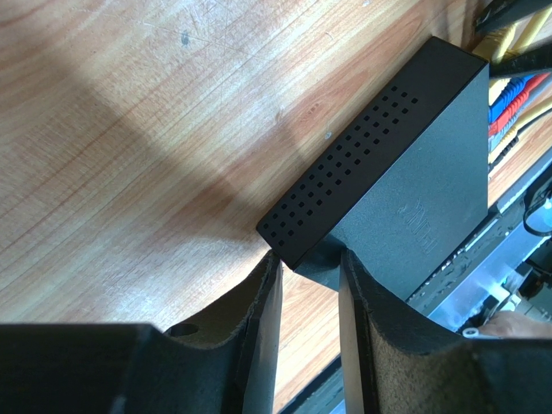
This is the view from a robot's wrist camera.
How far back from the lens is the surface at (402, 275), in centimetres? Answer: 21.0 centimetres
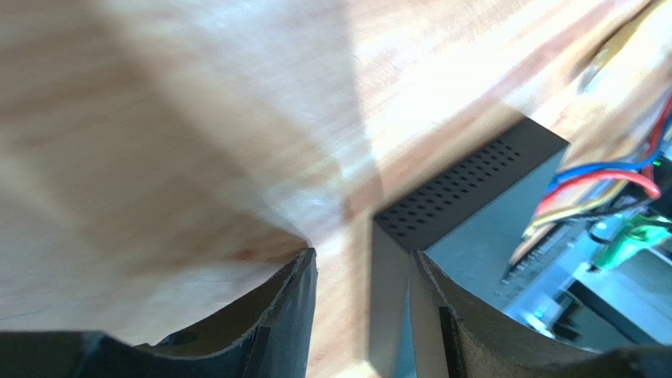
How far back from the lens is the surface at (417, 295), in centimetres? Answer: 12.2 centimetres
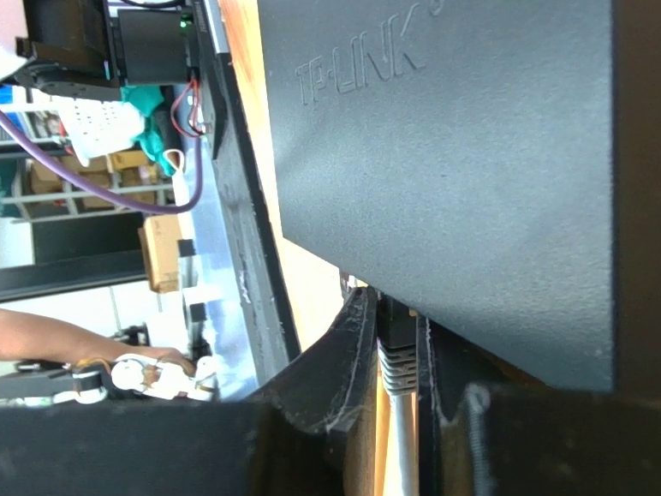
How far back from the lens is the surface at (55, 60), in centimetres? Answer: 42.5 centimetres
